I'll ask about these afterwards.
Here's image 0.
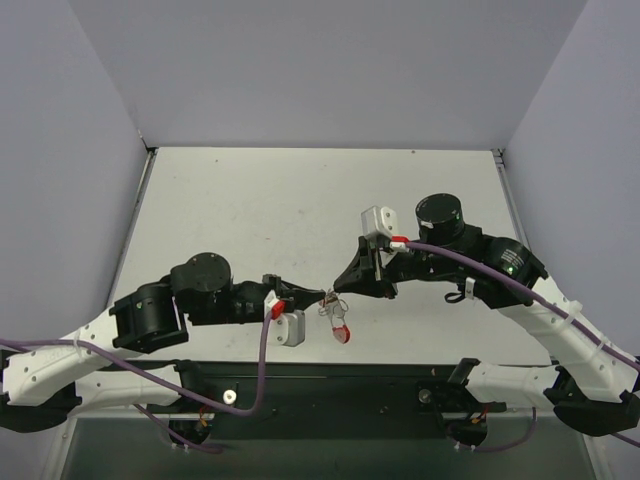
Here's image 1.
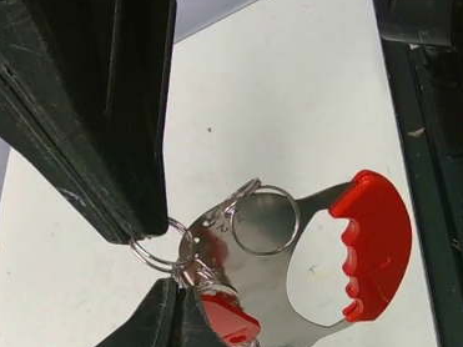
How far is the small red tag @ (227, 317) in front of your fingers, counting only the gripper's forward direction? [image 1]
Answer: 7mm
